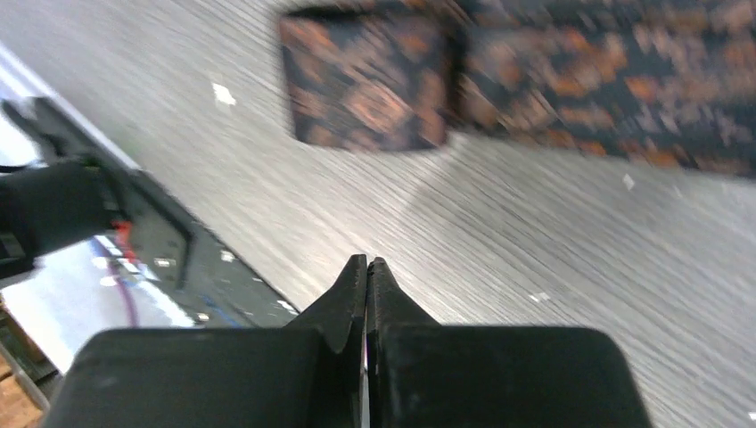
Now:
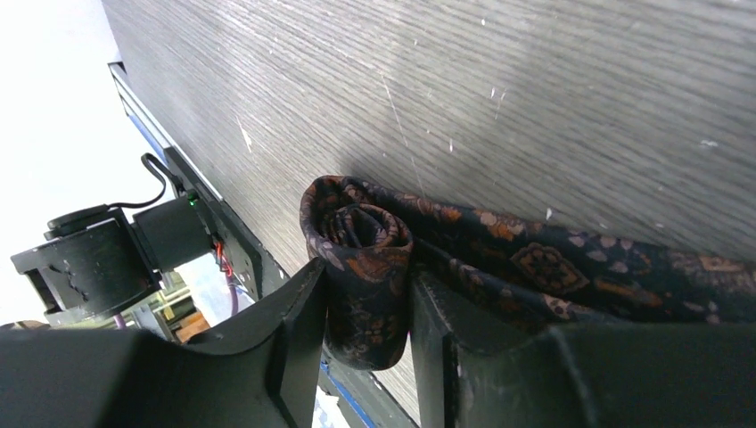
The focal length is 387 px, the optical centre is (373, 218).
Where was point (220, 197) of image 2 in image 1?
[134, 166]
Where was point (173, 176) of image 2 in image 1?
[43, 136]
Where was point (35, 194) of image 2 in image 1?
out of view
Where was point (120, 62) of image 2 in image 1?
out of view
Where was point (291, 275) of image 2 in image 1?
[246, 255]
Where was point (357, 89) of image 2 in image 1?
hidden
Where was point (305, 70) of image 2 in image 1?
hidden
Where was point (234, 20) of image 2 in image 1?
out of view
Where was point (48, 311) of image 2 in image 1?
out of view
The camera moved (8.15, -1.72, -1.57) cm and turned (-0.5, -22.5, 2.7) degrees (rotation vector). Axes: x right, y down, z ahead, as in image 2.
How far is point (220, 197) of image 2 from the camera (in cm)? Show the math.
Match in image 1: (134, 166)
Lens distortion: small
With the camera's turn undone = (134, 166) rotated by (0.5, 22.5, -2.7) degrees = (308, 176)
Shift in x = 308 - 220 = 88 px
Pixels from centre = 308 - 373 = -65 px
Depth = (focal length · move right - pixels from centre · move ahead) / shift = (387 · 8.15 - (-65) · (-1.57)) / 88 = (3154.05 - 102.05) / 88 = 3052 / 88 = 34.7 cm
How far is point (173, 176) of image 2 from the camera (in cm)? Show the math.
Match in image 1: (43, 136)
Lens distortion: small
With the camera's turn undone = (43, 136) rotated by (0.5, 22.5, -2.7) degrees = (245, 159)
Shift in x = 245 - 173 = 72 px
Pixels from centre = 245 - 373 = -128 px
Depth = (focal length · move right - pixels from centre · move ahead) / shift = (387 · 8.15 - (-128) · (-1.57)) / 72 = (3154.05 - 200.96) / 72 = 2953.09 / 72 = 41.0 cm
